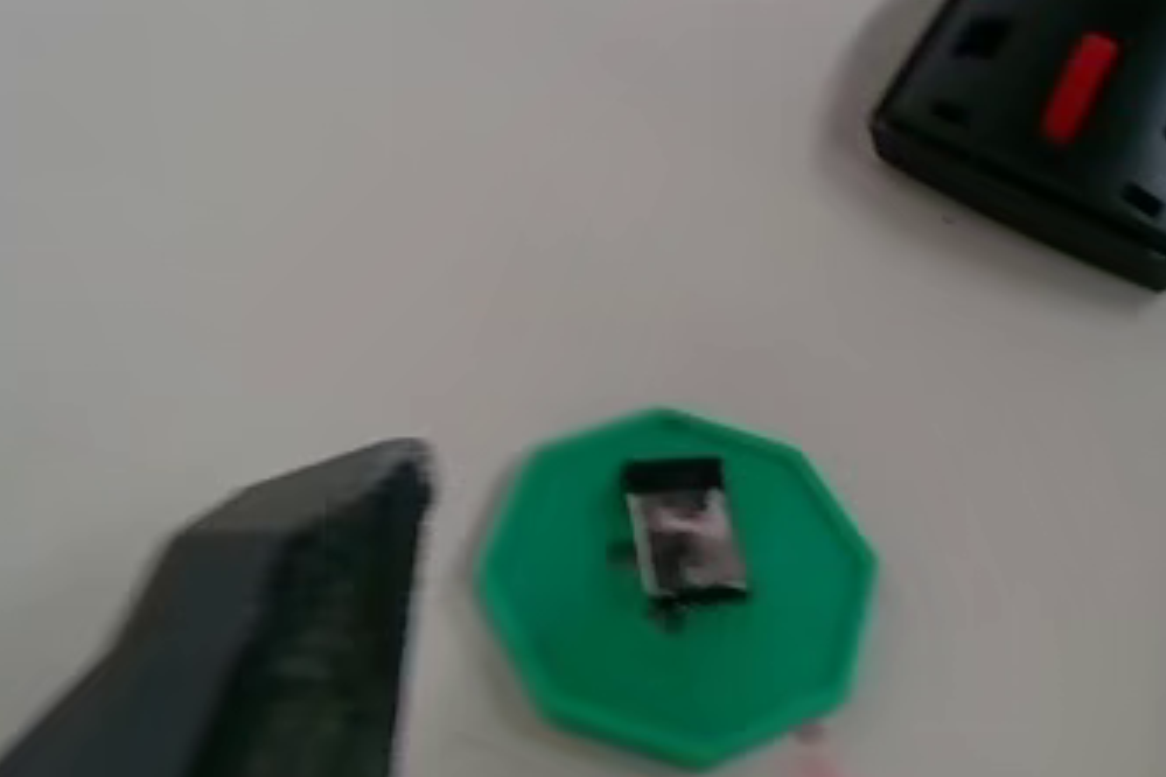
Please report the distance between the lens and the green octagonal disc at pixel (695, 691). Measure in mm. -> Around 157 mm.
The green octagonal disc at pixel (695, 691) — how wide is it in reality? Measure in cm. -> Maybe 4.6 cm.
